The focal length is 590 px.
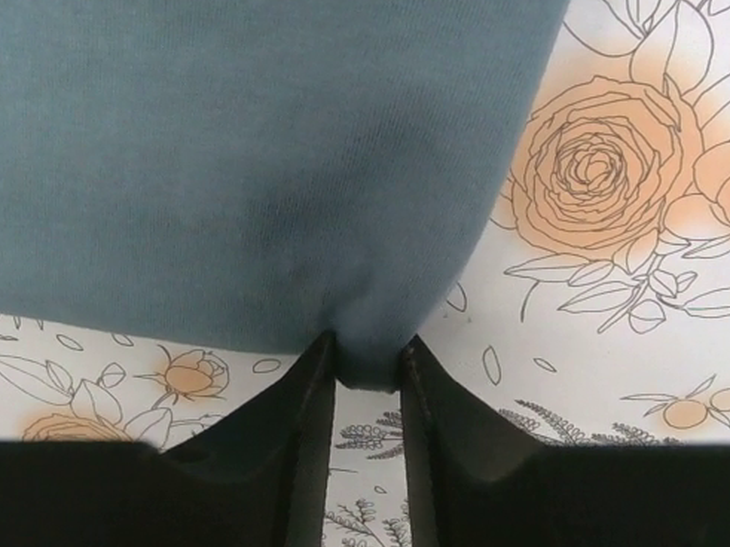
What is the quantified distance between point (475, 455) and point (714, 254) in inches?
3.69

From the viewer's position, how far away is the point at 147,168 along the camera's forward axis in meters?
0.121

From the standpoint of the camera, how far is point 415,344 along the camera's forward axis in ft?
0.434

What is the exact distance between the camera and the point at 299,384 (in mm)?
105

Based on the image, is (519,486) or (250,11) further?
(250,11)

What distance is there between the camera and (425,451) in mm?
81

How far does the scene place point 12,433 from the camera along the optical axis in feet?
0.593

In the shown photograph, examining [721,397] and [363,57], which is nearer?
[363,57]

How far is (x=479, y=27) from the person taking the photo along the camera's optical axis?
10.5 cm

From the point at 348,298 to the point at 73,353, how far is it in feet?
0.274

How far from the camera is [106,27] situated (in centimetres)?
10.8

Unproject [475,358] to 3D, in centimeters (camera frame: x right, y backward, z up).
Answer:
(2.9, -15.3, -2.2)

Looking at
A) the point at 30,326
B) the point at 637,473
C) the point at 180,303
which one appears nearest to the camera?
the point at 637,473

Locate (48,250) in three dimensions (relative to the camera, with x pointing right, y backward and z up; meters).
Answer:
(-0.072, -0.132, 0.005)

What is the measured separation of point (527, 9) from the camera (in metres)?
0.103

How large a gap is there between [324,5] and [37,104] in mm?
62

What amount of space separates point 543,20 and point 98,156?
9.2 centimetres

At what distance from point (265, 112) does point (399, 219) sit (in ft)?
0.113

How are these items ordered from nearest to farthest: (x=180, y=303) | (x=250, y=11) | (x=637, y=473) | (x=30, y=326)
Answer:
(x=637, y=473)
(x=250, y=11)
(x=180, y=303)
(x=30, y=326)

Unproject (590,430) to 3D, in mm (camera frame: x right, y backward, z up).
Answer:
(63, -162, -44)

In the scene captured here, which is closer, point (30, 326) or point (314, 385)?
point (314, 385)

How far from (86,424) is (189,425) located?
3.2cm

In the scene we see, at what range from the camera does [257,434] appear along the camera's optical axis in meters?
0.082
